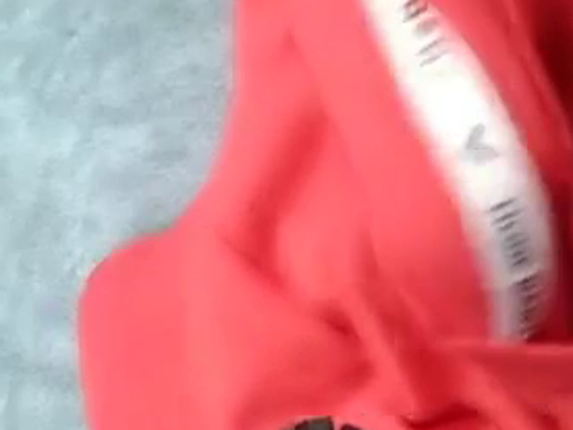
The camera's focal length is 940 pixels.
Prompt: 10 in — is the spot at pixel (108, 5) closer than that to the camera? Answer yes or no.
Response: yes

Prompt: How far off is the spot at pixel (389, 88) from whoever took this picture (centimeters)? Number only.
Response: 12.9

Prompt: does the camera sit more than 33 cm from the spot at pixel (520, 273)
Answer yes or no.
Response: no

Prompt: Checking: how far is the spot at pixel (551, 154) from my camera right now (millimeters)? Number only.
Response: 126

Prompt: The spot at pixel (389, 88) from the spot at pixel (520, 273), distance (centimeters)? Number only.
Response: 3.3

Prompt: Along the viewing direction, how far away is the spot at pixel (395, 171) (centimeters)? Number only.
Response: 13.2

